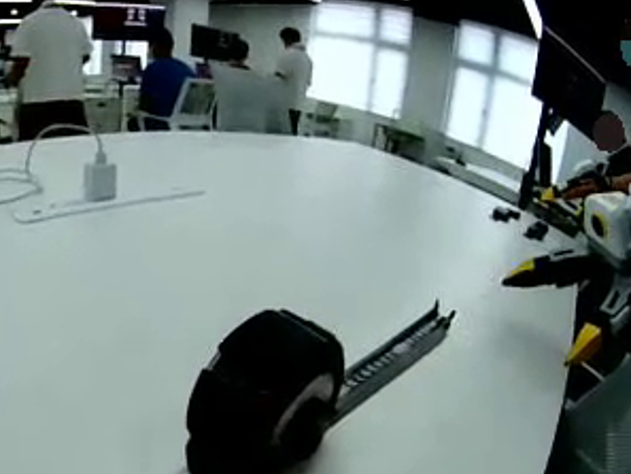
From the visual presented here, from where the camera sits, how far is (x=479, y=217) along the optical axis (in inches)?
44.53

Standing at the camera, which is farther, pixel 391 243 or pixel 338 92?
pixel 338 92

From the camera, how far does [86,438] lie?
204 millimetres

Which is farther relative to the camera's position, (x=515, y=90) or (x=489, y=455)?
(x=515, y=90)

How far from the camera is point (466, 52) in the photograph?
530.7cm

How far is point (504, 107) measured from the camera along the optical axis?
5155 millimetres

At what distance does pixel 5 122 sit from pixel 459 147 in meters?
4.859

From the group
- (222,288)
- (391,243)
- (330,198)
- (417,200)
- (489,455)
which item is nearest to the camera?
(489,455)

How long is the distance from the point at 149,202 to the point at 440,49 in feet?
18.950

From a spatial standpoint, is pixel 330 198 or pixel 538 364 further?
pixel 330 198

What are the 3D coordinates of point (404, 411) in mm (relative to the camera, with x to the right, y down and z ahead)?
(69, 119, 306)

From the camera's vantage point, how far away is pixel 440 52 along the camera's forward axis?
5.466m

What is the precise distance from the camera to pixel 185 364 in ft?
0.952

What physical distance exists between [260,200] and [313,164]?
1.604 ft

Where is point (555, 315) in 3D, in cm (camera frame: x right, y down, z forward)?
(37.3, 8.8, 61.6)

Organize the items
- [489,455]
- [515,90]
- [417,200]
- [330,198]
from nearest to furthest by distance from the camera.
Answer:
[489,455] → [330,198] → [417,200] → [515,90]

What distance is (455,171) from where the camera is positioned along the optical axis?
3900 mm

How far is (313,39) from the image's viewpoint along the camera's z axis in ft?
20.729

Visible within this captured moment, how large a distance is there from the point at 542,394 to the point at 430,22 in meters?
6.092

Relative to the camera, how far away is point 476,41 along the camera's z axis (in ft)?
17.131

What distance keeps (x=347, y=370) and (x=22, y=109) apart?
3.003m

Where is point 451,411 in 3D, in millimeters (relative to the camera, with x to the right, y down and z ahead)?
(111, 123, 321)

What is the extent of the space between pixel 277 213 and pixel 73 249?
0.325 meters
